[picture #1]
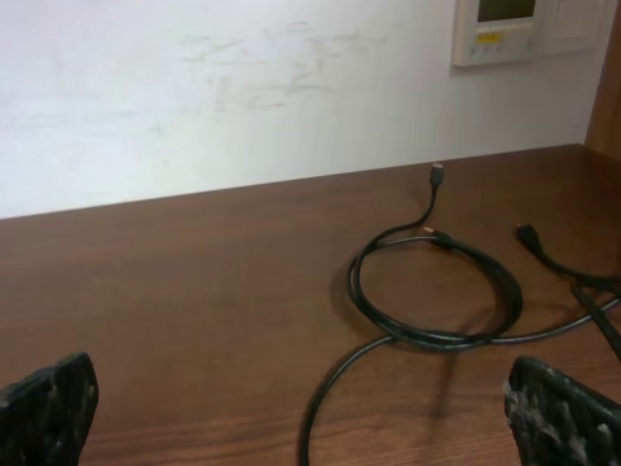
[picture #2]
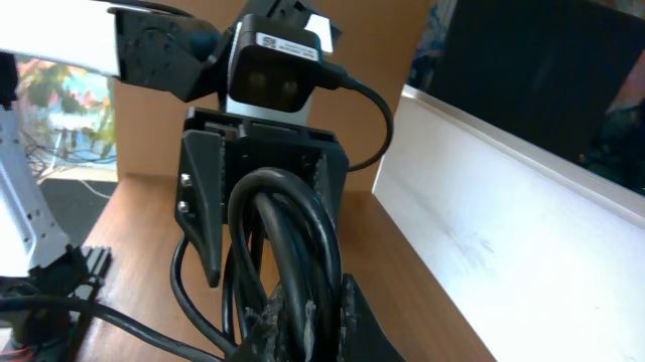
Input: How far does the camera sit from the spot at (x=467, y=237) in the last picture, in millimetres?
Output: 749 mm.
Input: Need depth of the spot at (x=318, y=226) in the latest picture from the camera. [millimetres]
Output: 87 mm.
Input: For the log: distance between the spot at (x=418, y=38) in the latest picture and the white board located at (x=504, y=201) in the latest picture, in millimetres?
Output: 574 mm.
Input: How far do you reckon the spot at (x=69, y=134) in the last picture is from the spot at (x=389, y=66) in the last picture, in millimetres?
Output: 2404 mm.
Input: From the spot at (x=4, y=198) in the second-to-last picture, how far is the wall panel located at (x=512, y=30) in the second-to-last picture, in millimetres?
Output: 735 mm.
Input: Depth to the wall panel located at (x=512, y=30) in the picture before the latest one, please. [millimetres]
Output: 568 mm.
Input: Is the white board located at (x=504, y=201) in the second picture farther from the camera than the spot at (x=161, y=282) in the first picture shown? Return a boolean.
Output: True
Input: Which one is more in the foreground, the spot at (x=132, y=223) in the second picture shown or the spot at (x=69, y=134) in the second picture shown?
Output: The spot at (x=132, y=223) in the second picture shown.
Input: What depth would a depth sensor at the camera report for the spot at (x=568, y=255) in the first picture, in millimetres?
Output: 421 mm.
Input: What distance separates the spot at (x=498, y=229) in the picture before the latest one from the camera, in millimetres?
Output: 471 mm.
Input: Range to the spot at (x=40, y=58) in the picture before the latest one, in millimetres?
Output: 496 mm.
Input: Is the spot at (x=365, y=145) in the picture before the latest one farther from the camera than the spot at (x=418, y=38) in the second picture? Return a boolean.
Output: False
